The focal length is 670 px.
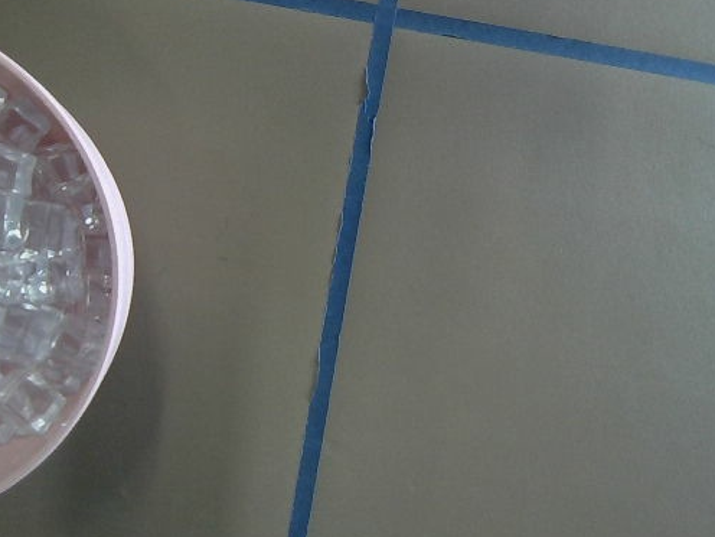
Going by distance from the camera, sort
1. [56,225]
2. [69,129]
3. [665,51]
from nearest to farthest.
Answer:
[69,129], [56,225], [665,51]

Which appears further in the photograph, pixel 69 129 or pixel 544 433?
pixel 544 433

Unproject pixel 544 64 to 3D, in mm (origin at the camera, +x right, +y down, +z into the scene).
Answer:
(98, -107, 342)

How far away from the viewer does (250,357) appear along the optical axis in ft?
1.169

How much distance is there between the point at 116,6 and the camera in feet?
1.118

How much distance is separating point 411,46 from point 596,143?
0.360 ft

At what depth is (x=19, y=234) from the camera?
0.293m

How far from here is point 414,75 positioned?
13.52 inches

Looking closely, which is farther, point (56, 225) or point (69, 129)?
point (56, 225)

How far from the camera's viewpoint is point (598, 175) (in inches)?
13.68

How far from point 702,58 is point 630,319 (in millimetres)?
143

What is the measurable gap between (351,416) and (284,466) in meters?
0.044

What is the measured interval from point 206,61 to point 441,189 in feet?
0.455

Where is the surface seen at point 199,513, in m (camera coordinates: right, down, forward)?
(-0.084, 0.130, 0.363)

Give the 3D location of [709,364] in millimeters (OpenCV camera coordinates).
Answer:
(190, 52, 356)

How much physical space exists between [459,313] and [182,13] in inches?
8.35

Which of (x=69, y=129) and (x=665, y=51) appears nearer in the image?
(x=69, y=129)

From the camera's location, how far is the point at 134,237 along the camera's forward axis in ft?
1.150

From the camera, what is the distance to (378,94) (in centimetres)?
34.4

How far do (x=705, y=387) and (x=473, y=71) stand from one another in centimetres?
21.1

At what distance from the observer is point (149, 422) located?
1.179ft

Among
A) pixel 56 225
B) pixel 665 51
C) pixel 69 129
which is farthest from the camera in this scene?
pixel 665 51

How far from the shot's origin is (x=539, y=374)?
1.171 feet
